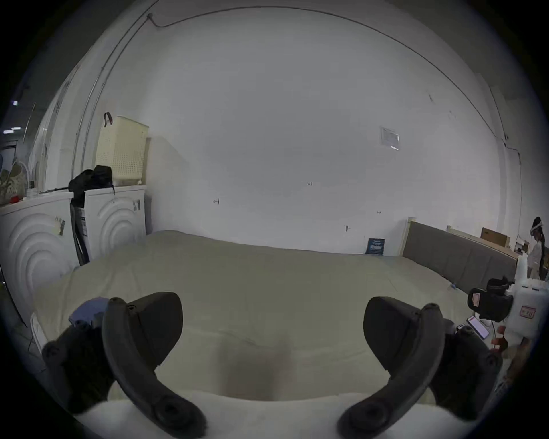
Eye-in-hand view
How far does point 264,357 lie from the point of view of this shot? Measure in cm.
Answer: roughly 29.3 cm
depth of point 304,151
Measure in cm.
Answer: roughly 104.1 cm
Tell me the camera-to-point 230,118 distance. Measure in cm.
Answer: roughly 98.9 cm
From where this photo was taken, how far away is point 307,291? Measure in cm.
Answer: roughly 60.8 cm
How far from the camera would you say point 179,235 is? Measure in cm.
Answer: roughly 104.9 cm
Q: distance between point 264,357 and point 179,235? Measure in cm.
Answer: roughly 103.1 cm
